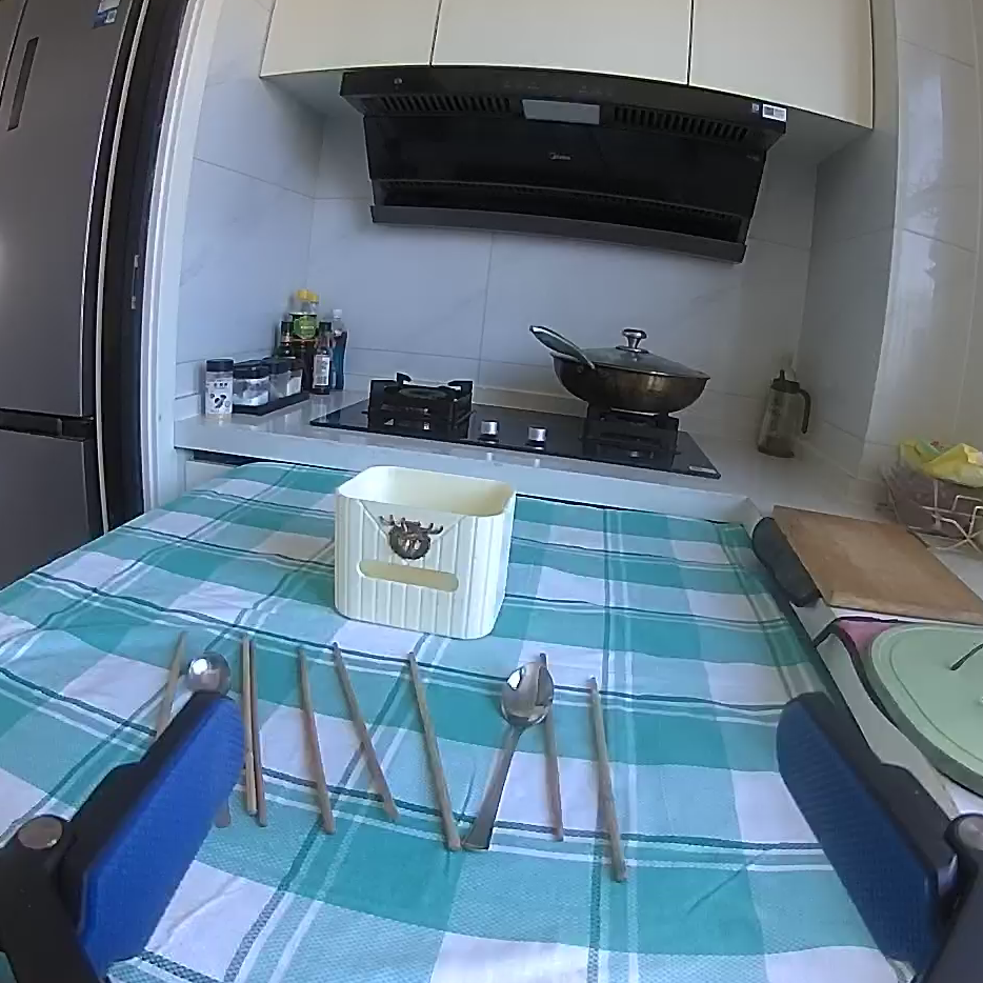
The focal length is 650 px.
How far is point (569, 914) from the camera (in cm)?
30.6
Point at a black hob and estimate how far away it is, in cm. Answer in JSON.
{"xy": [445, 413], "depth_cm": 127.0}
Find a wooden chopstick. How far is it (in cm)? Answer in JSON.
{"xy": [352, 702], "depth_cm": 47.9}
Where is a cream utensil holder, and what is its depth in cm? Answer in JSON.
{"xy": [422, 540], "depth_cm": 57.6}
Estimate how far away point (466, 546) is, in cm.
57.3
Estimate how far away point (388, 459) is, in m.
1.05
